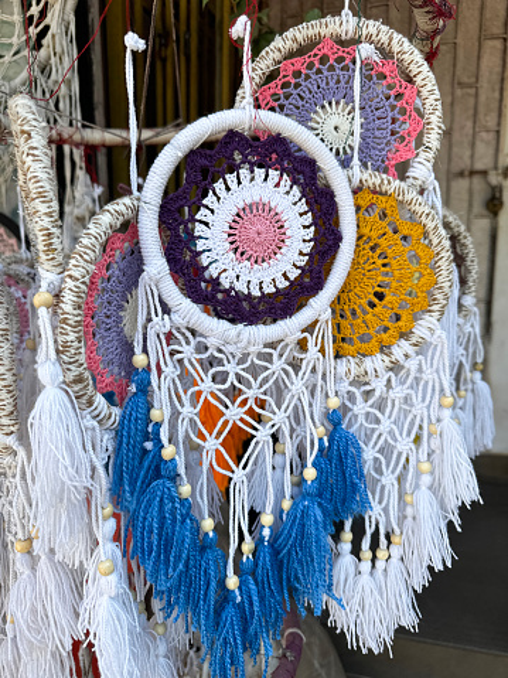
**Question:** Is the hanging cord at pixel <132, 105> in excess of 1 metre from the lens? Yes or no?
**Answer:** no

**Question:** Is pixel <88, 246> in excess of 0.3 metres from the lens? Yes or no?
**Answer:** yes

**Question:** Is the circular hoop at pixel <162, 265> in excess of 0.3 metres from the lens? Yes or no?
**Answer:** yes

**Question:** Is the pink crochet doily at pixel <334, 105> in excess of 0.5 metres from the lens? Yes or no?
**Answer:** yes

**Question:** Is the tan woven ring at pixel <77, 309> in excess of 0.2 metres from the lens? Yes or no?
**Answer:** yes

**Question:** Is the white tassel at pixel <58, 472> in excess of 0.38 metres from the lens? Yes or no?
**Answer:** yes

